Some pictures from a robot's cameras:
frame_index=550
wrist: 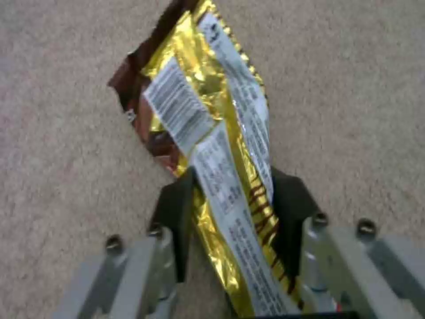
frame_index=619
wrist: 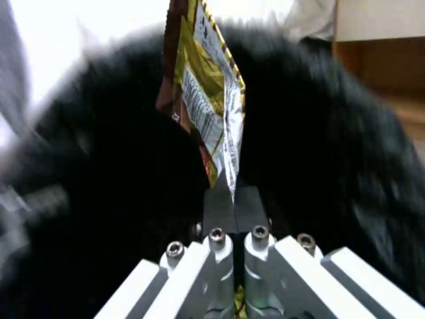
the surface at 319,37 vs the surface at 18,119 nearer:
The surface at 18,119
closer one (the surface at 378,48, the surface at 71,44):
The surface at 71,44
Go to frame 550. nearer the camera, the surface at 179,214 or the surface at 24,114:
The surface at 179,214
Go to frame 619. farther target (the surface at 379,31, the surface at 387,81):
The surface at 387,81
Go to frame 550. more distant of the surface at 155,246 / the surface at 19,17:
The surface at 19,17
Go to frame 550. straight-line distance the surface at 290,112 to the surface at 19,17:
23cm
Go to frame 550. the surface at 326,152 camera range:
13cm
